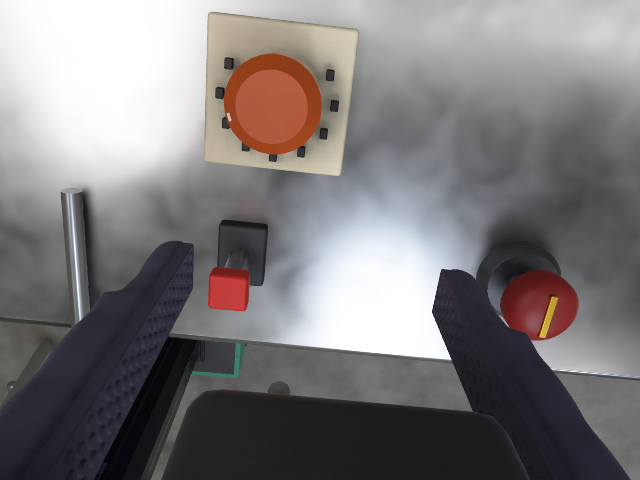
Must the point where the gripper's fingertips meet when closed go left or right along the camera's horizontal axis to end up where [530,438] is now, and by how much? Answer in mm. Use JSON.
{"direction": "right", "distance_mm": 41}

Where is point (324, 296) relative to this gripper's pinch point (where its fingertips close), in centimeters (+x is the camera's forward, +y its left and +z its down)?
(28.3, -0.5, 3.8)

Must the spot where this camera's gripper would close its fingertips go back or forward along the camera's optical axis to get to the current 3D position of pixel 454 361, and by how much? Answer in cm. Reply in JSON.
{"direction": "back", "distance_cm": 2.5}

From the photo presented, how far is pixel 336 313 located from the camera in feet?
1.501

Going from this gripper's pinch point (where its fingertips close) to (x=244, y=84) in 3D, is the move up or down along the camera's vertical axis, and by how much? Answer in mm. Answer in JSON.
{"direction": "up", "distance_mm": 113}

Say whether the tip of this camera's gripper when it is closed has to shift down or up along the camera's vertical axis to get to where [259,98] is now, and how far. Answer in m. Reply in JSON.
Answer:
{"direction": "up", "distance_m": 0.105}

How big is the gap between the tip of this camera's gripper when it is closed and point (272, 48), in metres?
0.253

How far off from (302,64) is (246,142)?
0.064m

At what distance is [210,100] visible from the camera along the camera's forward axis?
380 millimetres

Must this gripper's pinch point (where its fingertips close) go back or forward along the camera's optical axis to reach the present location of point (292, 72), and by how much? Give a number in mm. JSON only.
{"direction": "forward", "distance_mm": 156}

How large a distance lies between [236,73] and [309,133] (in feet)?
0.202

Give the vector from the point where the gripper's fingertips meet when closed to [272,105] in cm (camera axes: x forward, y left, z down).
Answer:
(16.1, 3.0, -10.1)

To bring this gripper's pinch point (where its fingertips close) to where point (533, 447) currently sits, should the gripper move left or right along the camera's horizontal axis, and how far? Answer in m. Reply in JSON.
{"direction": "right", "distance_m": 0.041}

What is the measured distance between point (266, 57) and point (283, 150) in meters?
0.061

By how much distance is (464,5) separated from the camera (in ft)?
1.194

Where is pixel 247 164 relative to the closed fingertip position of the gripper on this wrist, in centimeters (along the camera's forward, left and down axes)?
(23.1, 5.6, -7.3)

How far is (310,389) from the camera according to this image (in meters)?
1.622

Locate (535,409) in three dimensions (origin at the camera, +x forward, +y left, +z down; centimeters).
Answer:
(10.2, -4.4, 3.4)

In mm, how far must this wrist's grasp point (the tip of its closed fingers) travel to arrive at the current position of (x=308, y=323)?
300

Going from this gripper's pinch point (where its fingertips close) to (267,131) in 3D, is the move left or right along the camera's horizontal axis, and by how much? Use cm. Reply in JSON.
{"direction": "left", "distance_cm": 3.4}
